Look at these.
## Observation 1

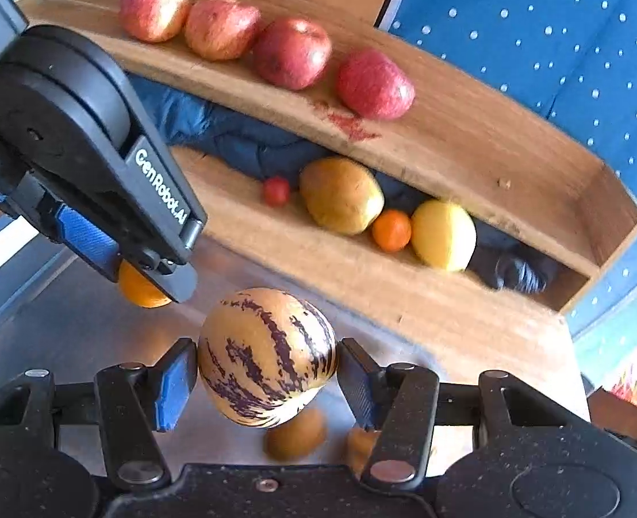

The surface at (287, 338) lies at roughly 127 mm from the camera.
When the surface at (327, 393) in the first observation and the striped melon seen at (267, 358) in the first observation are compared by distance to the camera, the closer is the striped melon seen at (267, 358) in the first observation.
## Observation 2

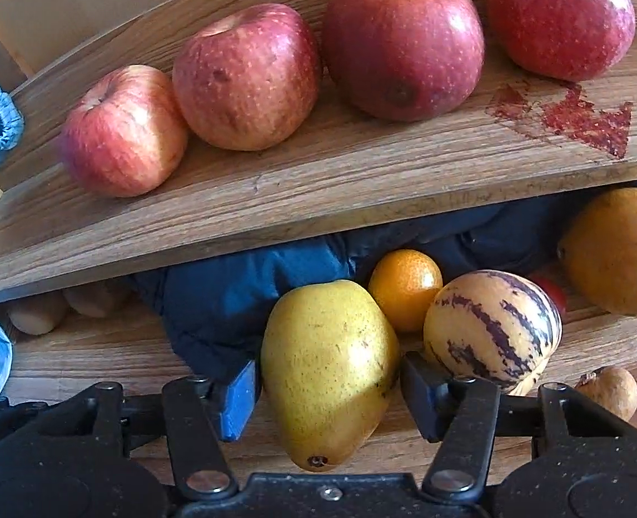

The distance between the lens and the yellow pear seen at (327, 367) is 124 mm.
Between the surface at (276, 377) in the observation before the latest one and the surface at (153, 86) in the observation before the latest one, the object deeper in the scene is the surface at (153, 86) in the observation before the latest one.
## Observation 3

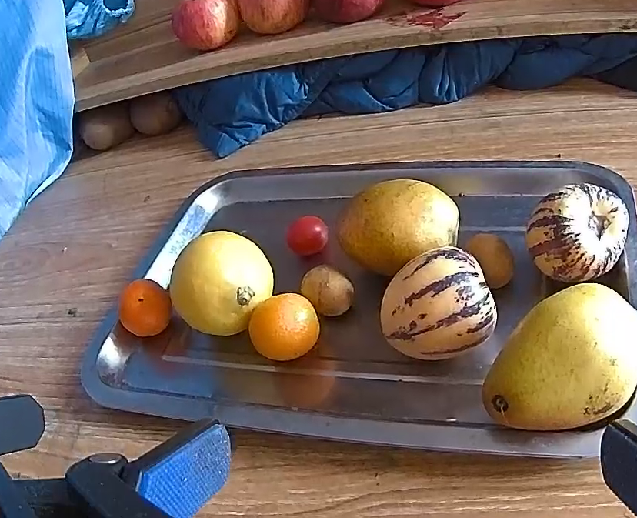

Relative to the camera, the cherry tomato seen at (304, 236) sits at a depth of 348 mm.
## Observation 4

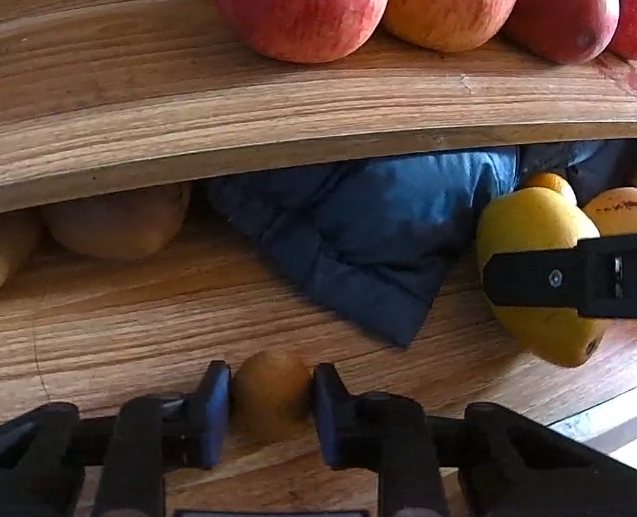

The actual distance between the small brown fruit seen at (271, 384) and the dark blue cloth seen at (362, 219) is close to 70 mm.
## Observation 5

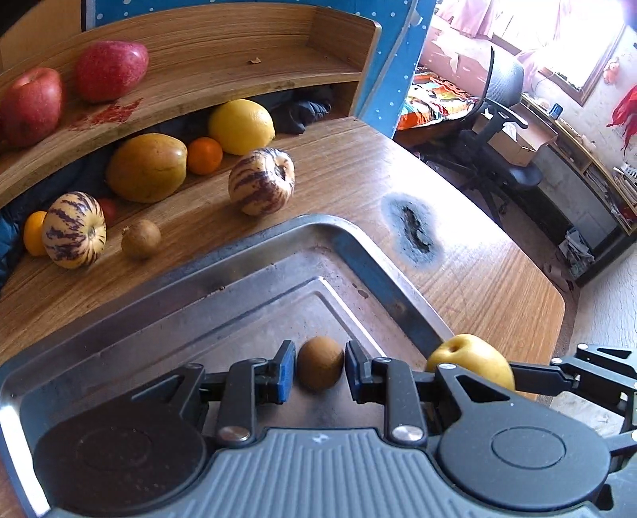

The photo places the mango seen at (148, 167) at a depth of 179 mm.
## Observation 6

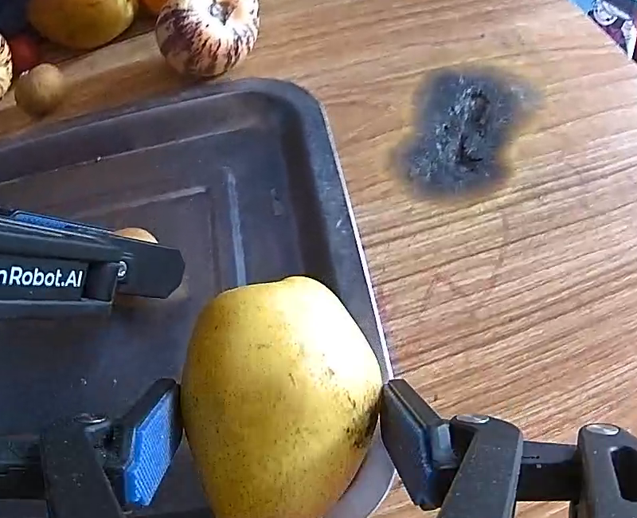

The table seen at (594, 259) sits 212 mm from the camera.
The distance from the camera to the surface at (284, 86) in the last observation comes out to 263 mm.
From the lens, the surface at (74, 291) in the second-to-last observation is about 155 mm away.
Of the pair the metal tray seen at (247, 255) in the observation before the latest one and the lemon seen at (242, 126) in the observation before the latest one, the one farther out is the lemon.
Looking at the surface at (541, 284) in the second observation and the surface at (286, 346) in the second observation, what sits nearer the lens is the surface at (286, 346) in the second observation.
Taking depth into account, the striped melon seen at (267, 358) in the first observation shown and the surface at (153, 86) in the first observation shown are 289 mm apart.
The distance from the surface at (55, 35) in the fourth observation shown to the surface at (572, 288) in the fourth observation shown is 199 mm.
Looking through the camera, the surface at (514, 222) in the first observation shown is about 348 mm away.
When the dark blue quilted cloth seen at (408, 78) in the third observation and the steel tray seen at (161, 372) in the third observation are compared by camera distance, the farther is the dark blue quilted cloth.
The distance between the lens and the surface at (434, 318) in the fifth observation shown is 191 mm.
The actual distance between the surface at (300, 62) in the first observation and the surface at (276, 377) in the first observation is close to 279 mm.
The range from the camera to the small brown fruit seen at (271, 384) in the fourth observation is 143 mm.
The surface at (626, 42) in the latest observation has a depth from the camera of 507 mm.
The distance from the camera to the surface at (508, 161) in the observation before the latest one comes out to 1163 mm.
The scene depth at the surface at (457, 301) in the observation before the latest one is 222 mm.
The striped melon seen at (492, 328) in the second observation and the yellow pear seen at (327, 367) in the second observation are 54 mm apart.
